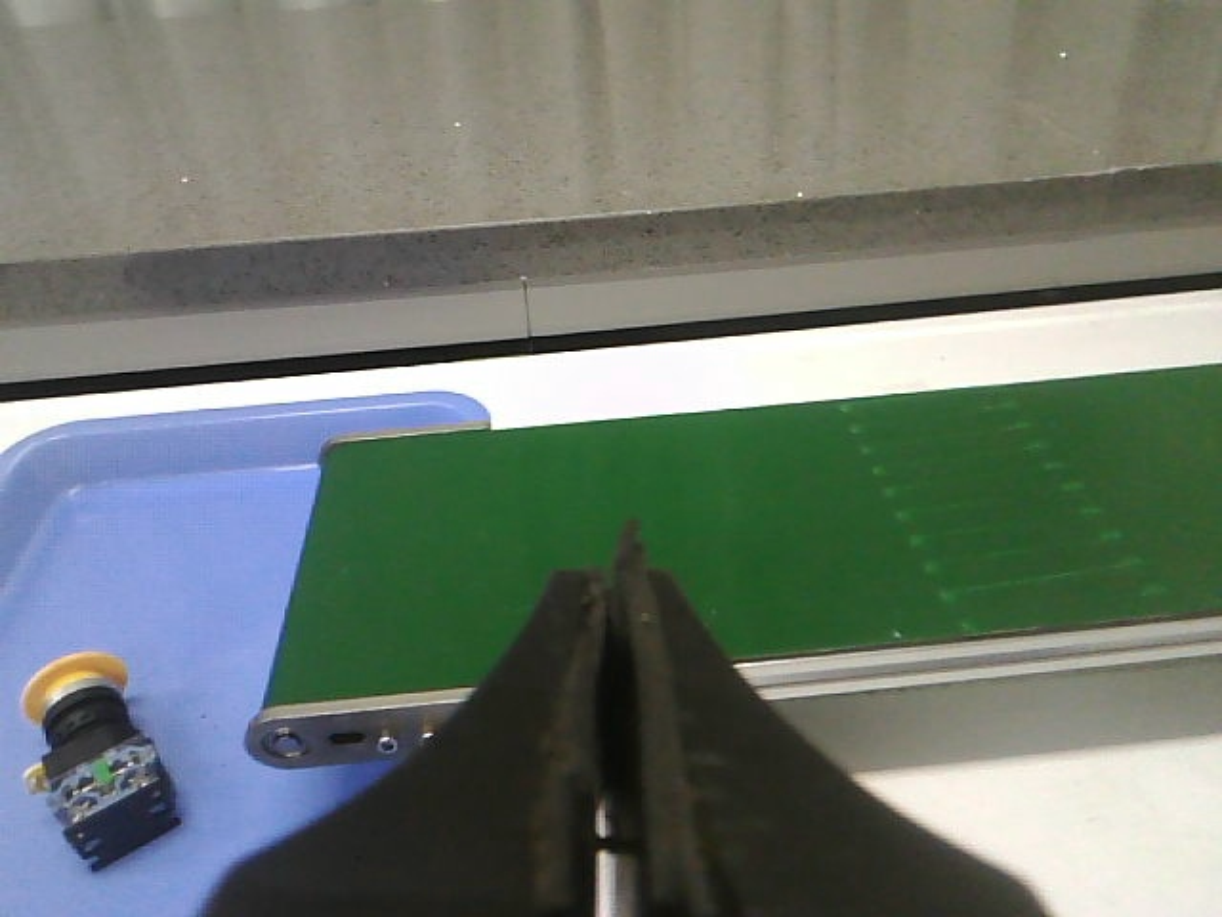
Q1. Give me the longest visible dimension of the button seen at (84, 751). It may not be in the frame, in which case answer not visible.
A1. 8.2 centimetres

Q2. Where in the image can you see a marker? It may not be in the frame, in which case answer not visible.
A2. not visible

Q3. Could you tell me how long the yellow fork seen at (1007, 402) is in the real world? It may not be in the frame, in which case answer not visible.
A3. not visible

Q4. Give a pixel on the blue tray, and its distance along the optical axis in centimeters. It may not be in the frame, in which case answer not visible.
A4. (191, 553), 47.5 centimetres

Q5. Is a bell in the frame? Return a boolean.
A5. false

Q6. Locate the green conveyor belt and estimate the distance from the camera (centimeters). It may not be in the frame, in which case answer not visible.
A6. (764, 533), 37.5 centimetres

